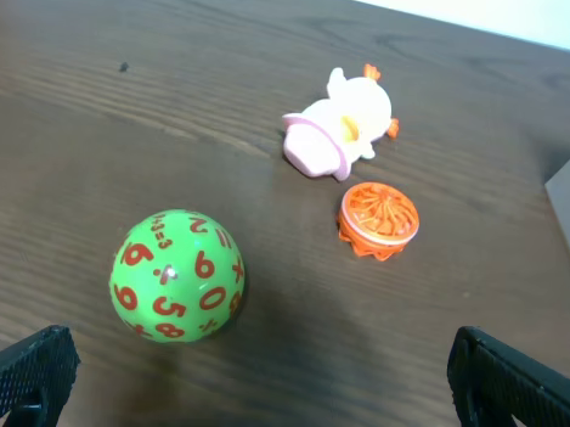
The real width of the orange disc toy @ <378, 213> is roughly 5.0cm.
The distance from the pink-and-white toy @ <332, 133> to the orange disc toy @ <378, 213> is 6.4cm.
